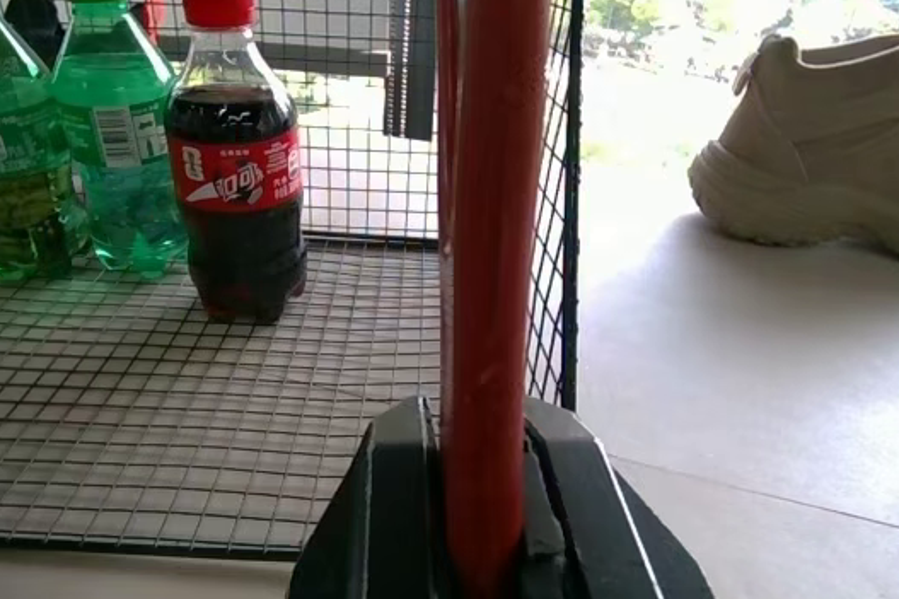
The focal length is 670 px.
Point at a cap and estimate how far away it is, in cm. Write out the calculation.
Location: (215, 0)
Edges: (185, 2), (253, 2)
Size in the image = 253 - 185 = 68 px
Actual size ≈ 2.7 cm
Distance = focal length · actual size / size in the image = 670 · 2.7 / 68 = 26.6 cm
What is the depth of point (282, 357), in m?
0.318
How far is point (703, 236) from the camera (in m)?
0.462
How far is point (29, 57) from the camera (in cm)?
31.9
